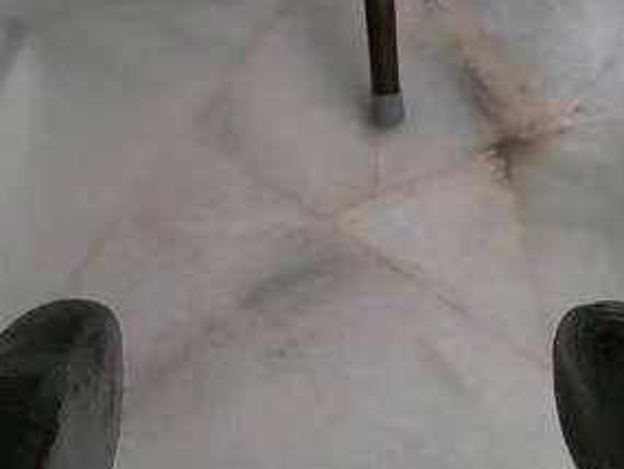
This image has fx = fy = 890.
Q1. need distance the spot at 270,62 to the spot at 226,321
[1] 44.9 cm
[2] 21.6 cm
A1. 2

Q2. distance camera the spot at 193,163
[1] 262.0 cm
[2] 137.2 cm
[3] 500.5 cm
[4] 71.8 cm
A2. 4

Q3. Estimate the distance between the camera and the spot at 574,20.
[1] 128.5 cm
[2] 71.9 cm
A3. 2

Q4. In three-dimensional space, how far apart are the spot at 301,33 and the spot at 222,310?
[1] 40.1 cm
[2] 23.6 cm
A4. 2

